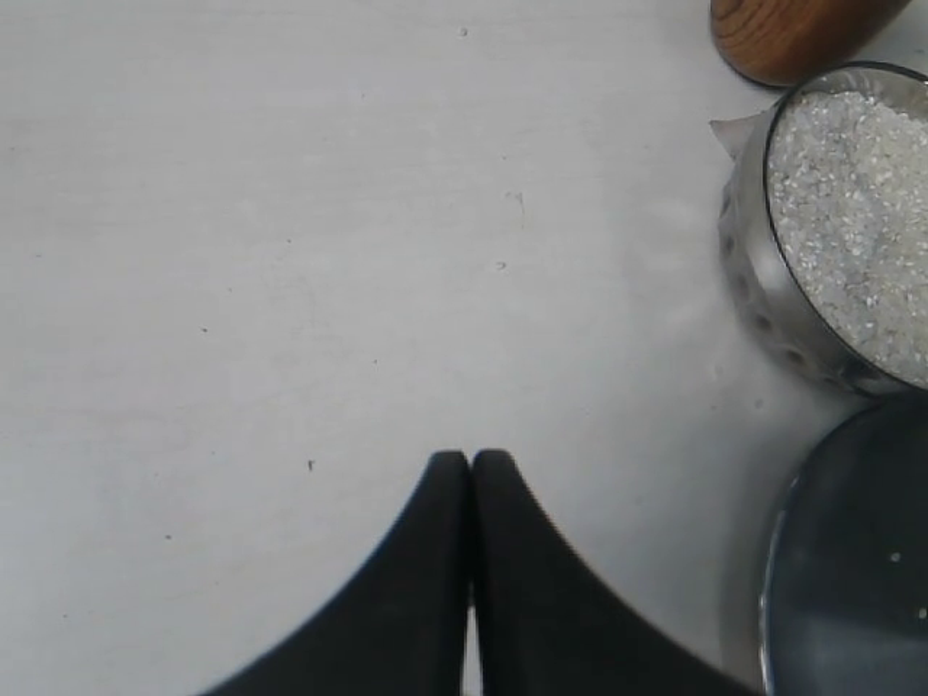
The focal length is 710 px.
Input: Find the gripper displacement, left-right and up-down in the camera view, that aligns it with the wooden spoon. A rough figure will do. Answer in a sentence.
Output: Translate 145 millimetres right and 73 millimetres up.
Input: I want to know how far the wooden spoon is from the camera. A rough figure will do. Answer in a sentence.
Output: The camera is 336 millimetres from the wooden spoon.
